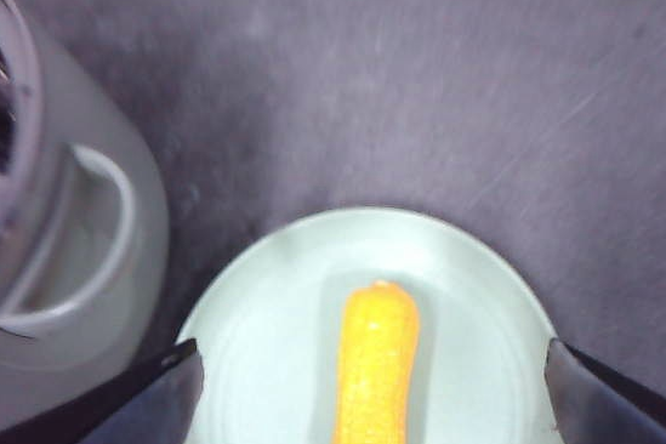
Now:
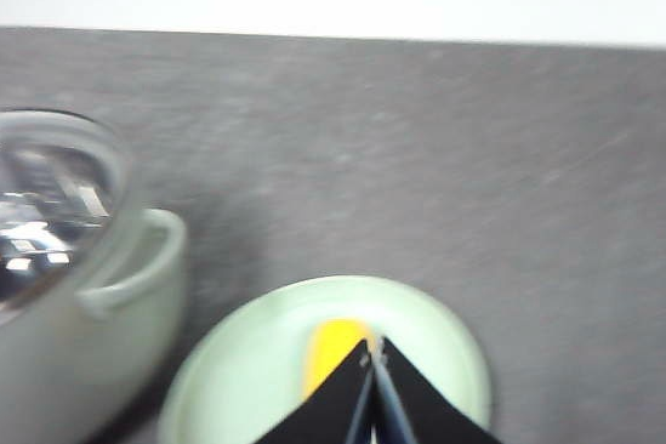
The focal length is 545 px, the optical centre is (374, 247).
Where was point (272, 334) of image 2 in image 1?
[285, 281]
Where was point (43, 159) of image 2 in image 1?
out of view
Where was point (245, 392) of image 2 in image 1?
[257, 361]
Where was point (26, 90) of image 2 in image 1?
out of view
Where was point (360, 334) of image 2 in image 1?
[405, 311]
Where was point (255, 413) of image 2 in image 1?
[271, 390]
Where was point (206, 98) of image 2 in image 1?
out of view
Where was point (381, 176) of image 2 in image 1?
[426, 15]
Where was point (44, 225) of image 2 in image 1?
out of view
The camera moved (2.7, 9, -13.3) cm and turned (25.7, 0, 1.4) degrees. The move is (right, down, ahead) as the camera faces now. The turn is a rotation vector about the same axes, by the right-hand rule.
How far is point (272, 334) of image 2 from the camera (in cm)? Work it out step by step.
Same point in image 1: (285, 281)
Lens distortion: small
With the camera's turn undone = (285, 281) rotated by (-25.7, 0, -1.4) degrees = (276, 555)
Disparity in y = 555 - 334 = 221 px
Pixels from centre = 555 - 247 = 308 px
Depth = (focal length × move down - pixels from centre × move ahead) / disparity = (545 × 9 - 308 × (-13.3)) / 221 = (4905 - (-4096.4)) / 221 = 9001.4 / 221 = 40.7 cm
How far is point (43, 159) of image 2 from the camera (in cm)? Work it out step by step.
Same point in image 1: out of view, so can't triangulate
Estimated depth ≈ 42.3 cm
